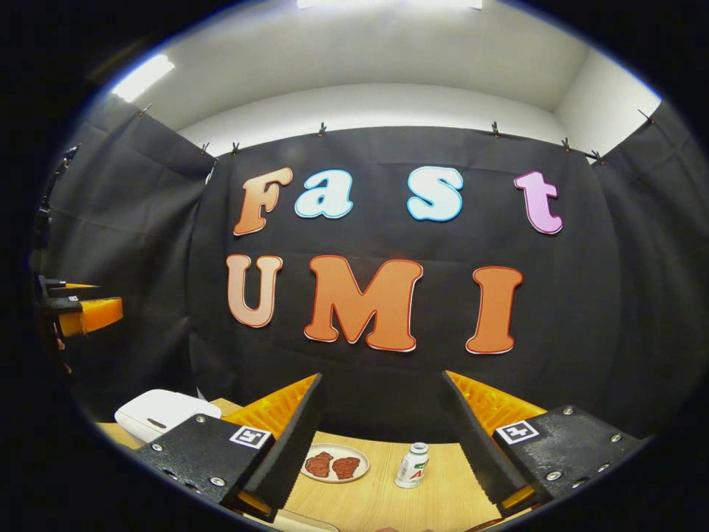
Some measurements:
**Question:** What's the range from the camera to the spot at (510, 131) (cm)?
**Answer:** 89.1

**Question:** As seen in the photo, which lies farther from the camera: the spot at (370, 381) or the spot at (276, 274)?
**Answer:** spot at (276, 274)

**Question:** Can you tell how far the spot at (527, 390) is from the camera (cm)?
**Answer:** 49.1

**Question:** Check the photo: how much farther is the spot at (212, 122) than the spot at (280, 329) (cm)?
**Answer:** 55.0

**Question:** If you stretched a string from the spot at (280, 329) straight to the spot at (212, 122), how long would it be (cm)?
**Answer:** 190.8

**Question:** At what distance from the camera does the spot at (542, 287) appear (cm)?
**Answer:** 55.6

